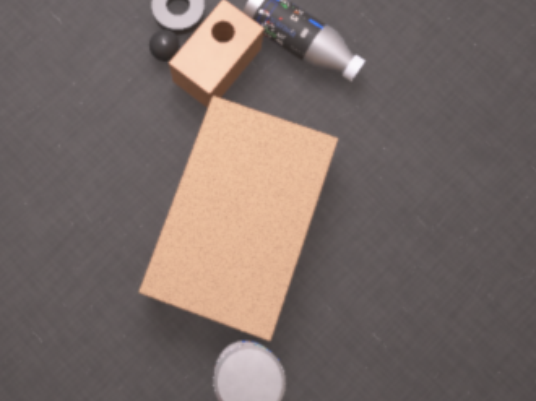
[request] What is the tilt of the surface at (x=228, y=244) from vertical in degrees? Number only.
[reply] 90
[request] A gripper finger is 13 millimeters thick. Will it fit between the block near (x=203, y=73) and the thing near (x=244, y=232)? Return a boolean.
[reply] False
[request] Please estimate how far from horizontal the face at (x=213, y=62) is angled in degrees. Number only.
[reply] 0
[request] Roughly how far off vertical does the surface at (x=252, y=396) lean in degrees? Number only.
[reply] 90
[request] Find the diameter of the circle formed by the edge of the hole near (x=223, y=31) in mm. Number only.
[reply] 30
